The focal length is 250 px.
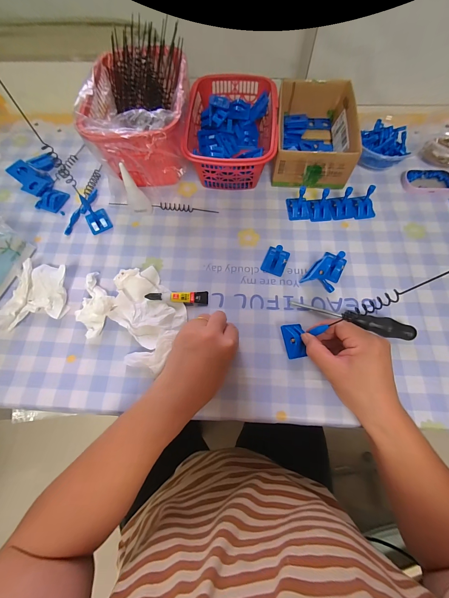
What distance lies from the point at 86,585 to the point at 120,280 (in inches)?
12.79

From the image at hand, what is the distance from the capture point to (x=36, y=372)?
338mm

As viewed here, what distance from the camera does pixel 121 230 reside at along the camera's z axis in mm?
425

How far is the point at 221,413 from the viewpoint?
0.31 meters

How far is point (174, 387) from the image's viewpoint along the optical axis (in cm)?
25.5

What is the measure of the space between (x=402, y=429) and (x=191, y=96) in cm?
55.6

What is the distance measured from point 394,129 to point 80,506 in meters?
0.69

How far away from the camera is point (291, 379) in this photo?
32.7 centimetres

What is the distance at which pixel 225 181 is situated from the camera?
0.43 metres

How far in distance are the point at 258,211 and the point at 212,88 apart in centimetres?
25.1

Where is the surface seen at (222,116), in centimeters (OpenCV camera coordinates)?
(-0.3, -32.5, 44.8)

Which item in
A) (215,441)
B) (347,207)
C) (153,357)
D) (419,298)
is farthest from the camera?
(215,441)

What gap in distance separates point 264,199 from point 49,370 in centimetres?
42.1

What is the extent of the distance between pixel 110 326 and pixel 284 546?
31.6cm

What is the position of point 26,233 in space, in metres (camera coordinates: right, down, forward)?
(-0.332, -0.110, 0.423)

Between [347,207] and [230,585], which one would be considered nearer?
[230,585]

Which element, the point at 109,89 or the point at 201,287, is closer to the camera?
the point at 201,287

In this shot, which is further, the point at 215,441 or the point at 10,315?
the point at 215,441

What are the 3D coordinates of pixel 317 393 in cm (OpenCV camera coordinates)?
(11.8, 12.0, 31.9)

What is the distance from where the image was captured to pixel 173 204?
1.431 feet

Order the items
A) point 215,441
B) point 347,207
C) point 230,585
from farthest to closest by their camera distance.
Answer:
point 215,441 → point 347,207 → point 230,585

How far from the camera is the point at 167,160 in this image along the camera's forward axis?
0.39 meters

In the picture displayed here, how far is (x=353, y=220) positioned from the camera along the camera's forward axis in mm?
416
